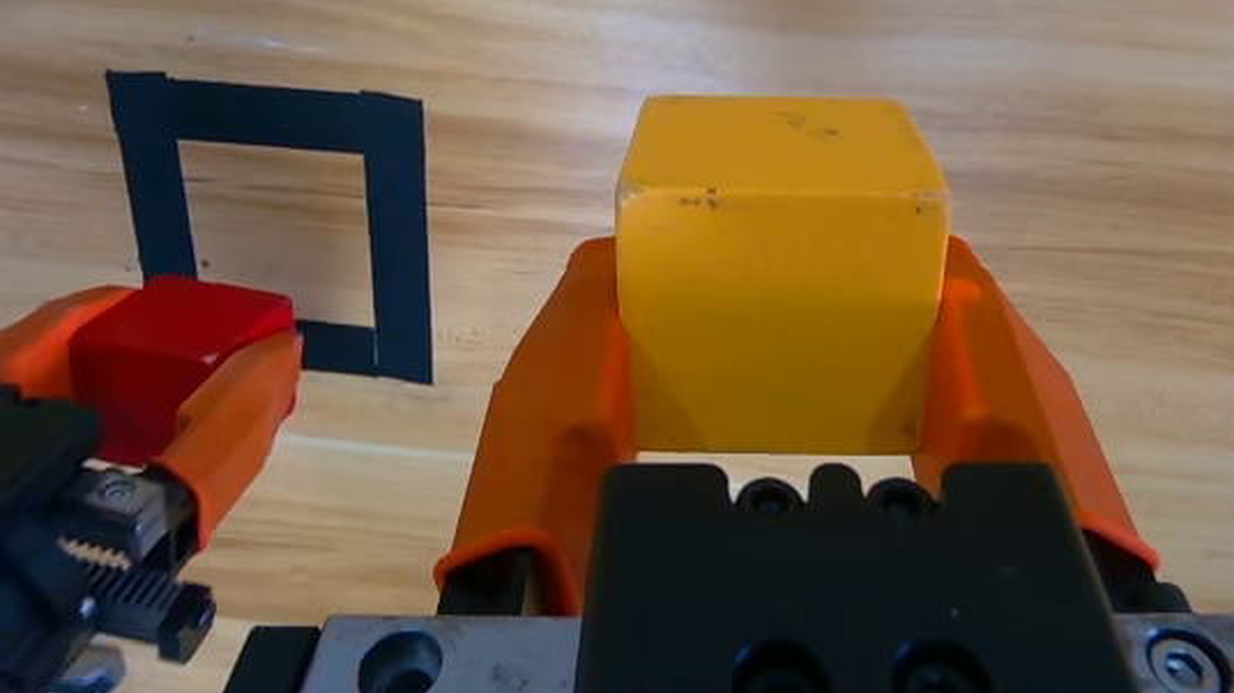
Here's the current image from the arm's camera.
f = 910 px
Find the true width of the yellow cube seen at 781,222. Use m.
0.041
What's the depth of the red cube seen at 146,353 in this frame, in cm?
23.3
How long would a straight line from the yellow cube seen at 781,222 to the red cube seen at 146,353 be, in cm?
20.3
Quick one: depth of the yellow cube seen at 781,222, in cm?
11.1
